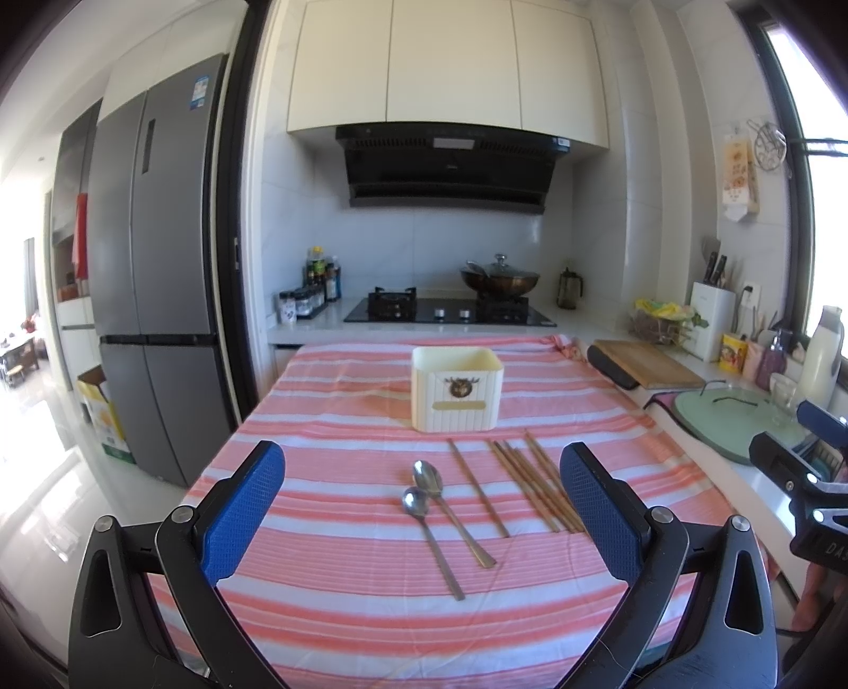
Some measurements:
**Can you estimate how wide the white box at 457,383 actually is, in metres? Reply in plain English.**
For the white box at 457,383, the width is 0.158 m.

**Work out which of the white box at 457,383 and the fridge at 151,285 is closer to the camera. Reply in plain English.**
The nearer to the camera, of the white box at 457,383 and the fridge at 151,285, is the white box.

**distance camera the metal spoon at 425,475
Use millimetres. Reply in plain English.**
The metal spoon at 425,475 sits 451 mm from the camera.

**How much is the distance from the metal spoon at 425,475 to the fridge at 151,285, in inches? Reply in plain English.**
The Euclidean distance from the metal spoon at 425,475 to the fridge at 151,285 measures 46.1 in.

